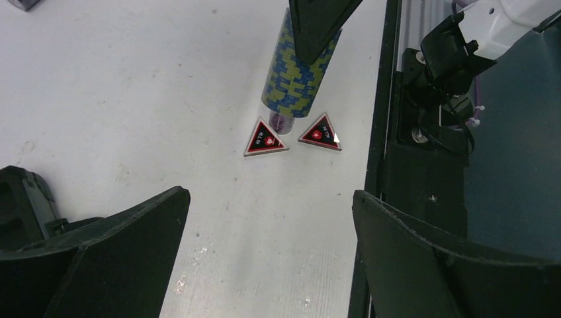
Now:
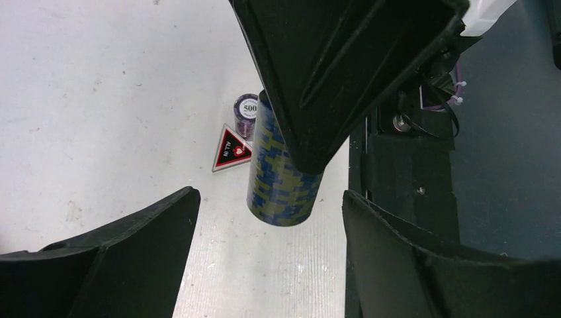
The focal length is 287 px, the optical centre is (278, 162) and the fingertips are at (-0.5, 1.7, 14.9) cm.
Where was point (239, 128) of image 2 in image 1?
[272, 122]
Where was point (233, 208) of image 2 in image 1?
[258, 190]
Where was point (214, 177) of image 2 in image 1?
[244, 161]
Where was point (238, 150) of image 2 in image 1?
[269, 140]
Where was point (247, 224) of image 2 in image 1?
[270, 206]
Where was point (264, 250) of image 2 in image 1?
[282, 230]
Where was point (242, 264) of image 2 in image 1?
[261, 240]
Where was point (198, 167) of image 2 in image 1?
[232, 151]
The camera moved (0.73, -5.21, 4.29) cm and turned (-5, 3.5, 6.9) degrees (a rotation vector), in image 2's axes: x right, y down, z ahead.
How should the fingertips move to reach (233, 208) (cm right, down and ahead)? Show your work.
In image 1: (258, 190)
Lens distortion: small
Without the rotation = (258, 190) rotated by (5, -3.5, -6.9) degrees = (242, 168)
Parallax in y = 168 − 208 = -40 px
Pixels from centre = 168 − 162 = 6 px
Depth = (focal length × move down − pixels from centre × move ahead) / parallax = (287 × (-5.21) − 6 × 4.29) / (-40) = (-1495.27 − 25.74) / (-40) = -1521.01 / (-40) = 38.0 cm
Right of the camera = (x − centre x) × depth / focal length = (233 − 278) × 38.0 / 287 = -6.0 cm
Down from the camera = (y − centre y) × depth / focal length = (208 − 162) × 38.0 / 287 = 6.1 cm
Offset = (right, down, depth) − fingertips = (-6.0, 6.1, 38.0) − (-0.5, 1.7, 14.9) = (-5.5, 4.4, 23.1) cm
Would the fingertips close on that exact spot? no
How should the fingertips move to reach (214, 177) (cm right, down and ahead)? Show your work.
In image 1: (244, 161)
Lens distortion: small
Without the rotation = (244, 161) rotated by (5, -3.5, -6.9) degrees = (225, 141)
Parallax in y = 141 − 177 = -36 px
Pixels from centre = 141 − 162 = -21 px
Depth = (focal length × move down − pixels from centre × move ahead) / parallax = (287 × (-5.21) − (-21) × 4.29) / (-36) = (-1495.27 − (-90.09)) / (-36) = -1405.18 / (-36) = 39.0 cm
Right of the camera ≈ -8.9 cm
Down from the camera ≈ 2.1 cm
Offset = (right, down, depth) − fingertips = (-8.9, 2.1, 39.0) − (-0.5, 1.7, 14.9) = (-8.4, 0.4, 24.1) cm
Would the fingertips close on that exact spot? no
